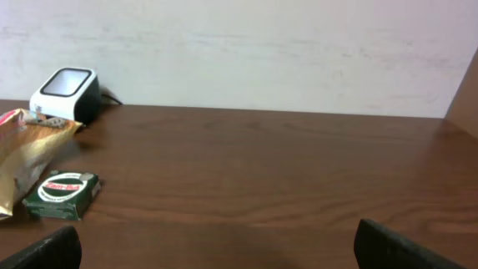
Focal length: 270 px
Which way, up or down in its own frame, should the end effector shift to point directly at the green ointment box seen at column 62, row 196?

Down.

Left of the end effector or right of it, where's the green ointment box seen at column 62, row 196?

Left.

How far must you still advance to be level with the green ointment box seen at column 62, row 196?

7.5 inches.

